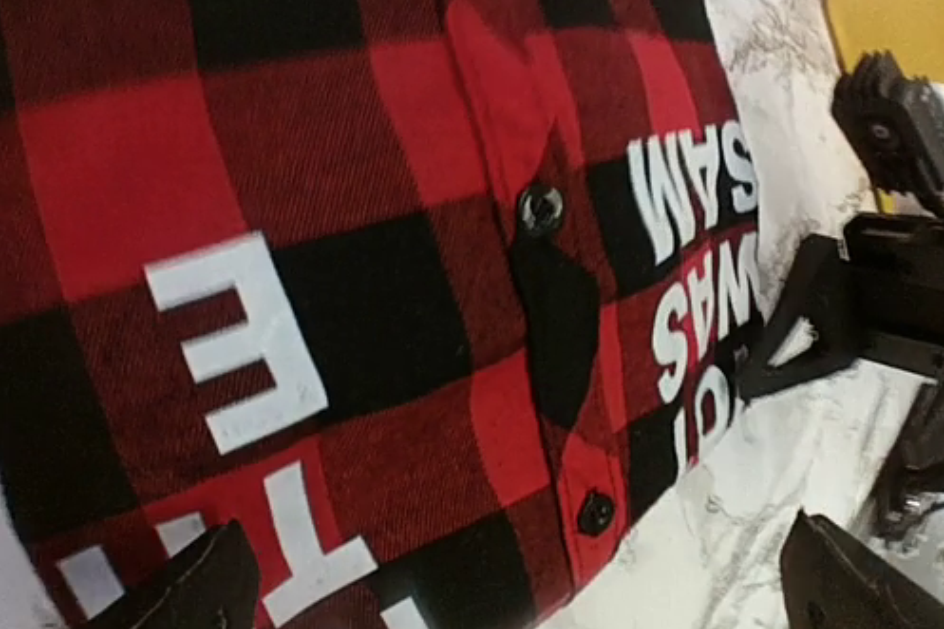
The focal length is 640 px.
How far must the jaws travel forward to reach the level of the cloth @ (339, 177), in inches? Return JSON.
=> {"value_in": 2.3}
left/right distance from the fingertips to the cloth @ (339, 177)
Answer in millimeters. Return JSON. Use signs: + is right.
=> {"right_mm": -37}
